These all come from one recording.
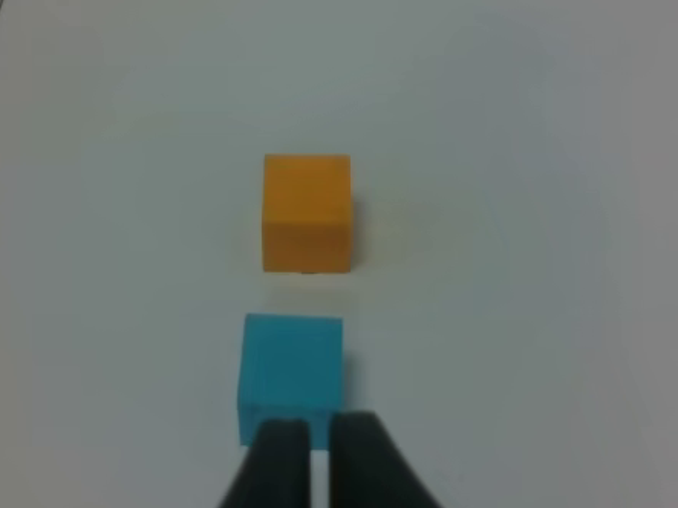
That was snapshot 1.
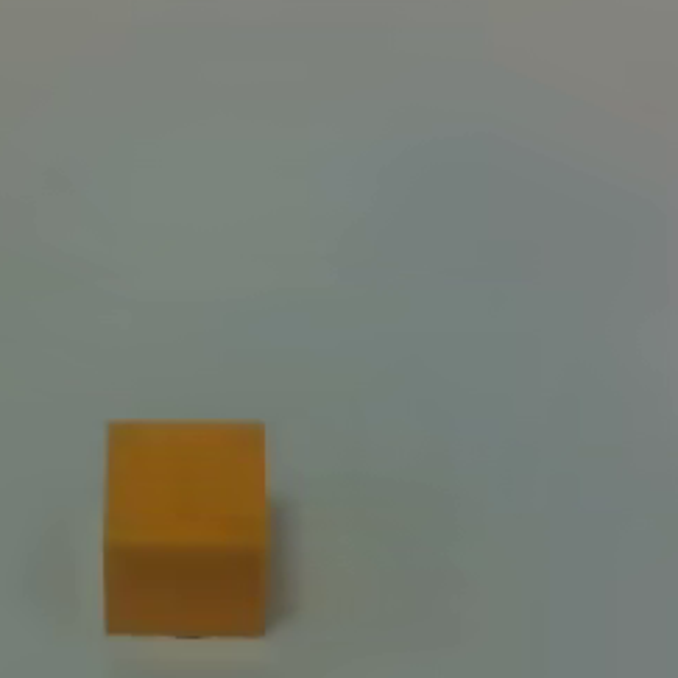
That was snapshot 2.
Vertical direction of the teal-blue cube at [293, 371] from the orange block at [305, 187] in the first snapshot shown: down
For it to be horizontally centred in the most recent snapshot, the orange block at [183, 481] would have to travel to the right.
